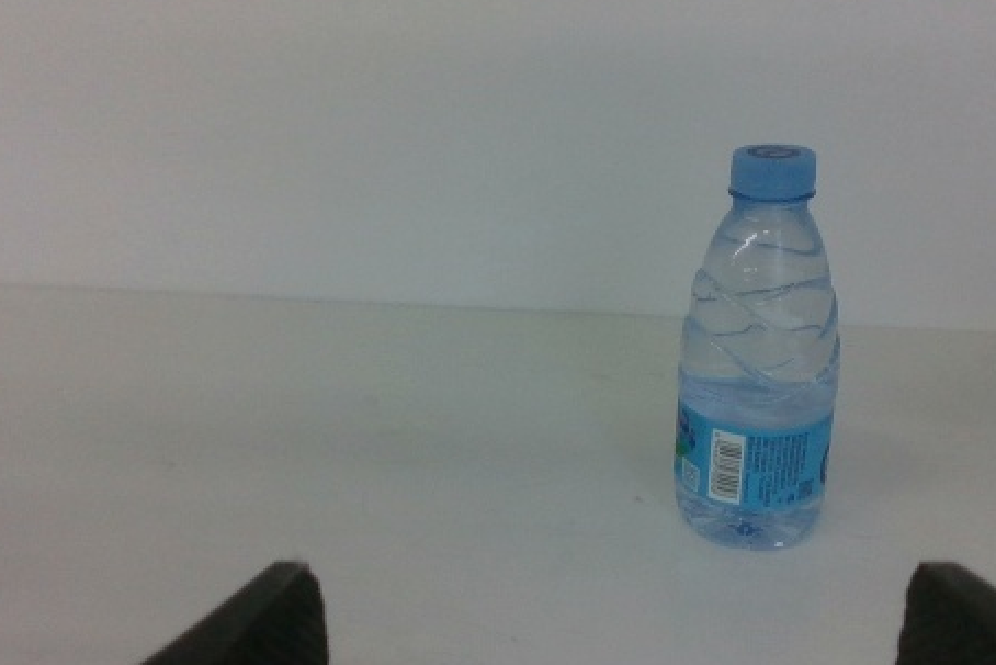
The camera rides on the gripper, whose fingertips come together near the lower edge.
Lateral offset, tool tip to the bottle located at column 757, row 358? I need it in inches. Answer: right by 2.7 inches
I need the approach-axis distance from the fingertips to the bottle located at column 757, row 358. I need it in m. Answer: roughly 0.261 metres
